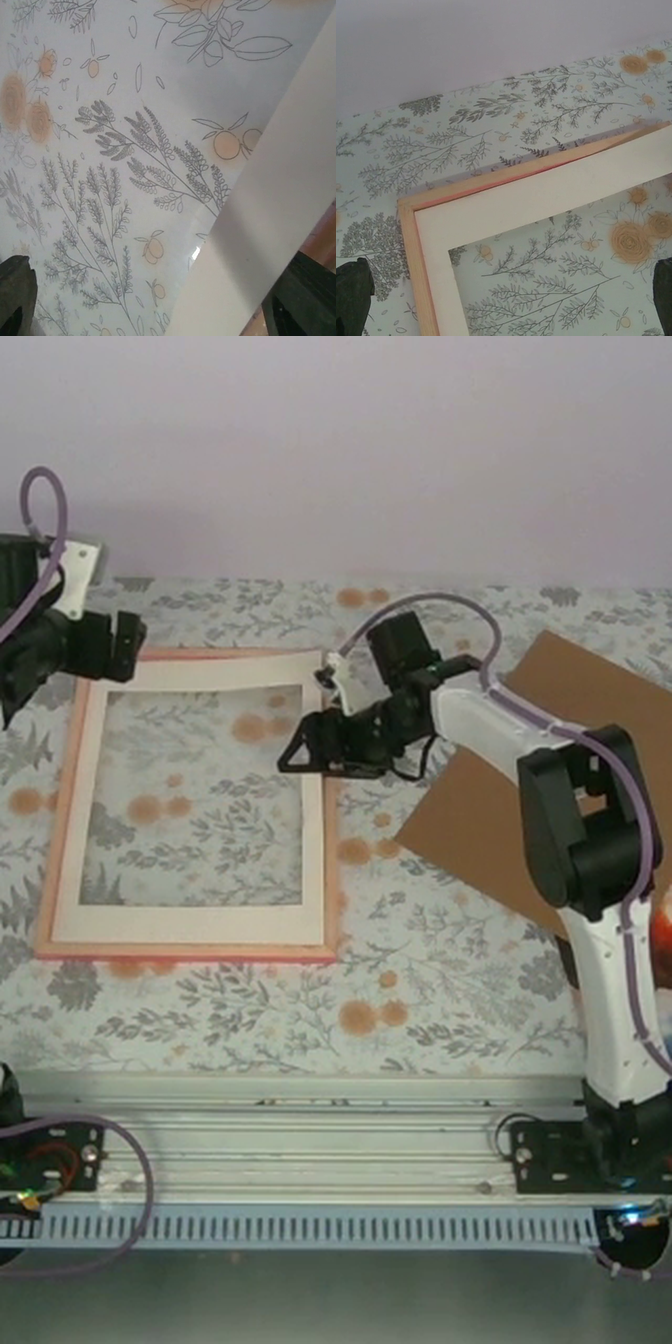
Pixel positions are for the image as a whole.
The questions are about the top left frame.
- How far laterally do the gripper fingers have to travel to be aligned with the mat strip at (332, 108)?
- 44 millimeters to the right
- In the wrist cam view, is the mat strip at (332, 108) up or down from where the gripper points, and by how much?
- 49 millimeters up
